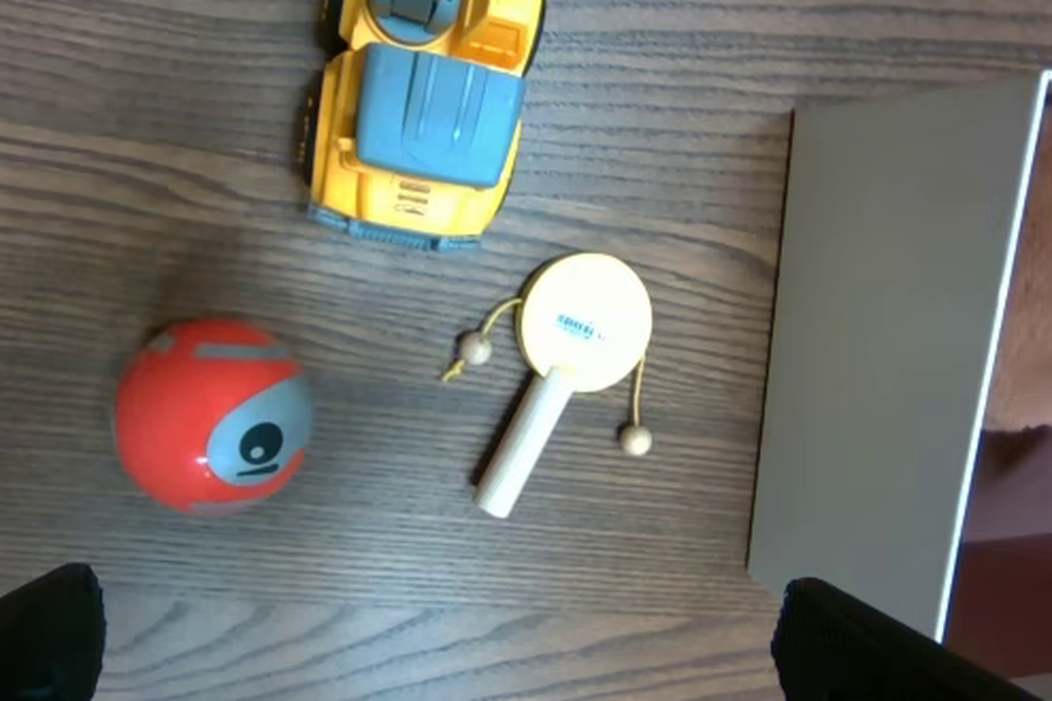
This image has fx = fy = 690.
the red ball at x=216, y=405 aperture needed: 5.3 centimeters
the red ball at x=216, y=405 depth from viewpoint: 18.5 centimeters
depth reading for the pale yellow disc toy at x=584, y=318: 24.8 centimeters
